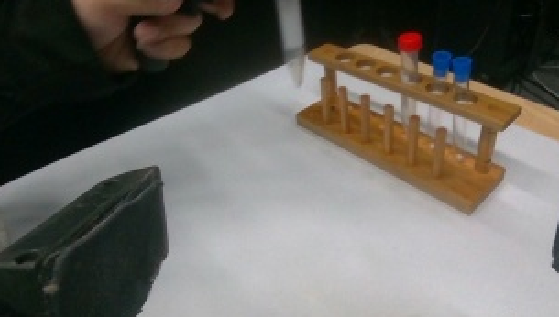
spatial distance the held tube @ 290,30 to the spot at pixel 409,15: 148.5cm
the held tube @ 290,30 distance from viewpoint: 27.5cm
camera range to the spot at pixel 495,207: 35.4cm
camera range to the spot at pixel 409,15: 157.4cm
